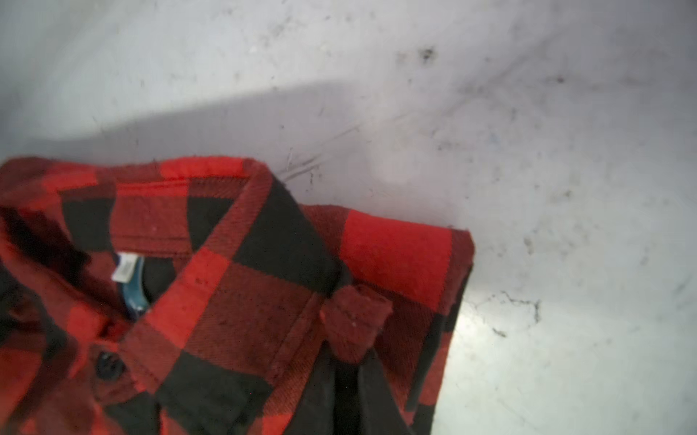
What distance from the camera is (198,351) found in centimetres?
7.4

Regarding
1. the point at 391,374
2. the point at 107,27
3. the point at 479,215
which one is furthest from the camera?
the point at 107,27

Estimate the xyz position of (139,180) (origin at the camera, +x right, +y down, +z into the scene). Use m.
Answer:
(-0.078, -0.011, 0.093)

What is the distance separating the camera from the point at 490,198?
0.329 ft

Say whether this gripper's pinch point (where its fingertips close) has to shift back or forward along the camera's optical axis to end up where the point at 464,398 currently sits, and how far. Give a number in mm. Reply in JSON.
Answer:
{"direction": "forward", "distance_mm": 26}

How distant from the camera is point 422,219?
4.25 inches

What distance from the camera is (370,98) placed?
0.103 m

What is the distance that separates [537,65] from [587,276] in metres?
0.079

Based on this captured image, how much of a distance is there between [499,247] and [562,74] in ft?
0.209

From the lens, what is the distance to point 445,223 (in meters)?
0.106

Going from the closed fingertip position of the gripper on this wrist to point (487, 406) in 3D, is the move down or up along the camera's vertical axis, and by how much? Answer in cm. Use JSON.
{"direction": "down", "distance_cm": 3.8}

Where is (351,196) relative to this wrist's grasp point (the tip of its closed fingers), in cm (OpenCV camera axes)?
(0.4, -5.7, 1.9)

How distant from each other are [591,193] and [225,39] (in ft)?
0.538

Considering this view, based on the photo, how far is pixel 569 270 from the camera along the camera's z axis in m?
0.099

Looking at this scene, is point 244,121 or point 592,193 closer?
point 592,193

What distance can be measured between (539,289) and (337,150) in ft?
0.338

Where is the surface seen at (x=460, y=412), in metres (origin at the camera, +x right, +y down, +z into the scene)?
(0.058, 0.094, 0.122)

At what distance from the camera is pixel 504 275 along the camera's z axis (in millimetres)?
105

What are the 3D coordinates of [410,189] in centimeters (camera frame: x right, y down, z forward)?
(2.8, -0.9, 10.7)

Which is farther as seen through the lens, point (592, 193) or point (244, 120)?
point (244, 120)

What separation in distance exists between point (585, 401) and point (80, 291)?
24.4 cm

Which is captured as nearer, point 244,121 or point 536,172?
point 536,172

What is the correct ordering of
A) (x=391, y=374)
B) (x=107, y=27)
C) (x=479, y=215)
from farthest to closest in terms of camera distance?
(x=107, y=27) → (x=479, y=215) → (x=391, y=374)

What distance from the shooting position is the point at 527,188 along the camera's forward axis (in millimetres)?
97

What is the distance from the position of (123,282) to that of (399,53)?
0.494ft

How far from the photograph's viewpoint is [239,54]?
0.112 m

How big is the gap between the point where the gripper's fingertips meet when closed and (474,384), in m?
0.073
